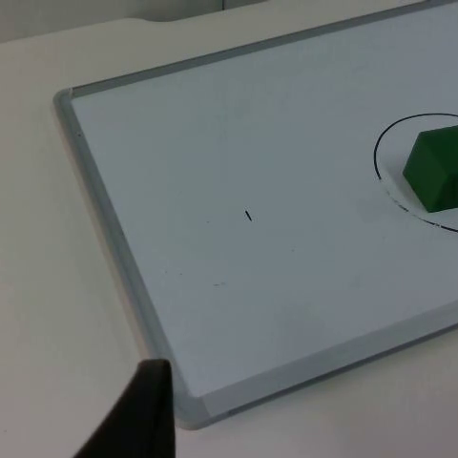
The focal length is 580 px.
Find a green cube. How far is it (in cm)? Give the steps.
Pixel: (448, 170)
Opposite edges: (439, 129), (454, 207)
Apparent size = √((454 - 439)² + (207 - 129)²) = 79 px
Actual size ≈ 6.8 cm
Depth = focal length · actual size / apparent size = 580 · 6.8 / 79 = 49.9 cm
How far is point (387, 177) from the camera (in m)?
0.54
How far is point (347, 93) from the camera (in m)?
0.62
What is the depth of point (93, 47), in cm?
69.5
